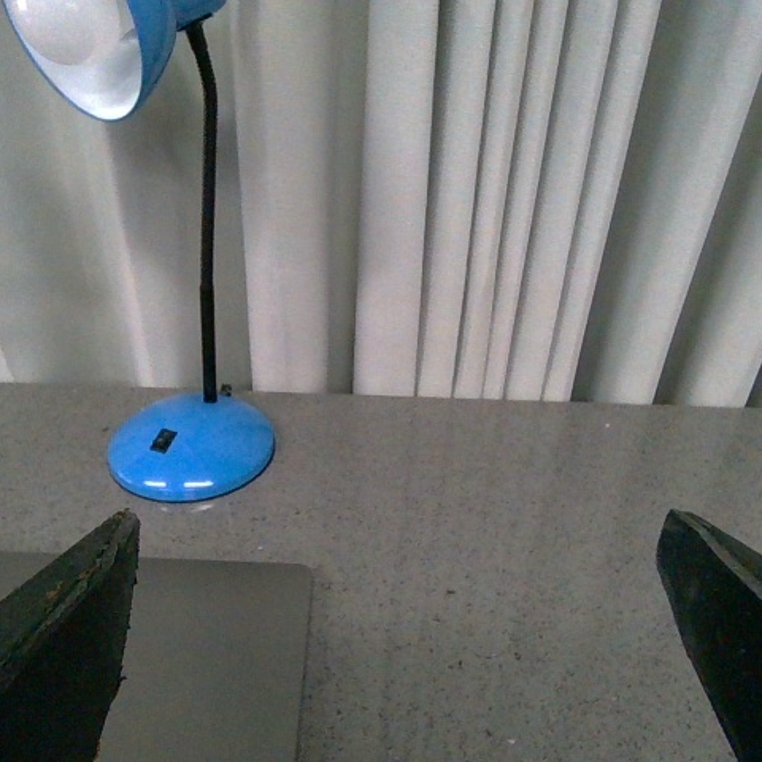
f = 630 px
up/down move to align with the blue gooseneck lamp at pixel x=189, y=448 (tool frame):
Down by 9.0 in
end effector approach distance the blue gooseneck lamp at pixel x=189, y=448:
13.5 in
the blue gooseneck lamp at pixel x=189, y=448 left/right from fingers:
Left by 5.1 in
